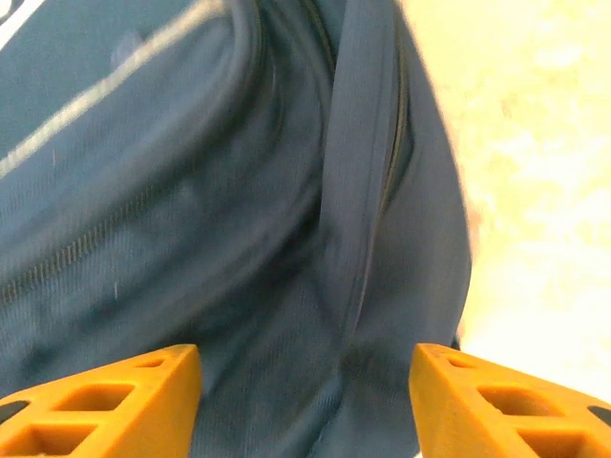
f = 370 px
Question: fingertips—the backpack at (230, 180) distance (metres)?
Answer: 0.098

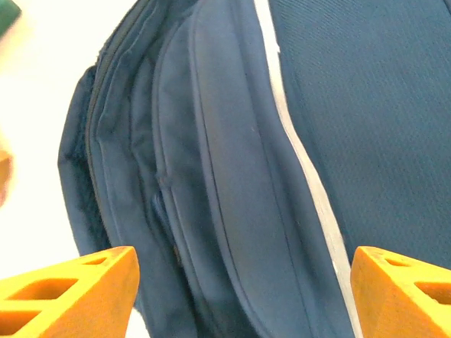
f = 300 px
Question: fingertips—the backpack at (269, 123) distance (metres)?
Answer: 0.089

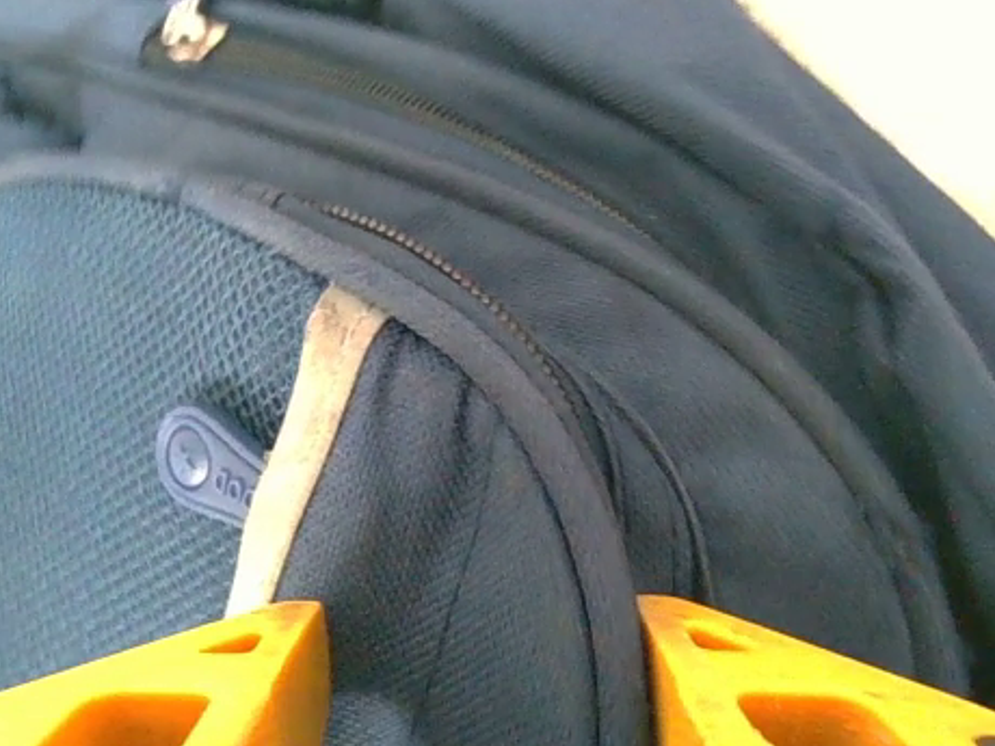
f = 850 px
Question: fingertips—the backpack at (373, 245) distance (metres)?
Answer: 0.049

